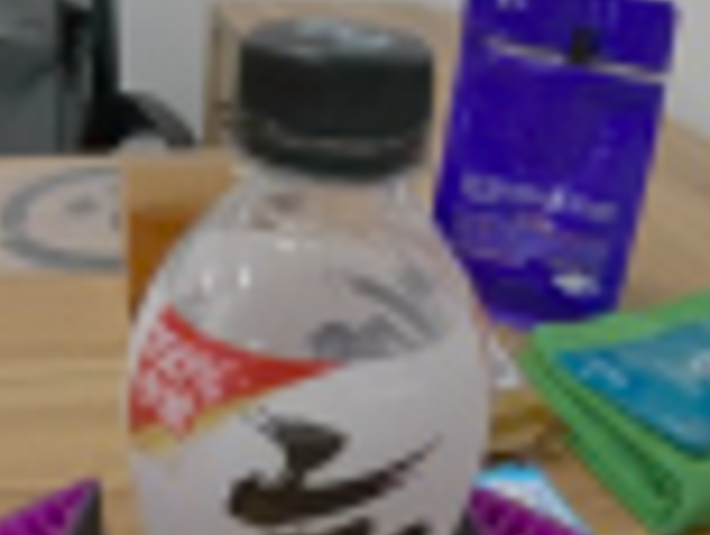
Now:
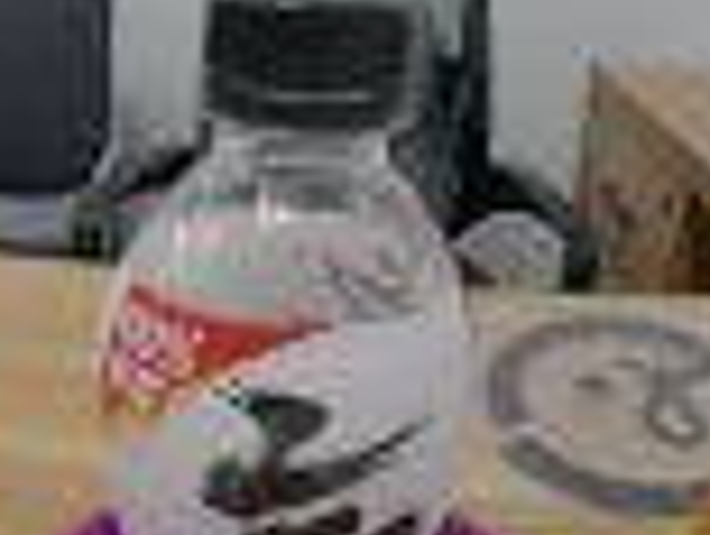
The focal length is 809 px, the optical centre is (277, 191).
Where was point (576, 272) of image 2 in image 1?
hidden
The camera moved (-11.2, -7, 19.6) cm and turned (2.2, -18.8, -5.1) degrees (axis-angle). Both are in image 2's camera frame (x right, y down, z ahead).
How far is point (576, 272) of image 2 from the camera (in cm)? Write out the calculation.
Same point in image 1: hidden, so can't triangulate
Estimated depth: about 91.6 cm
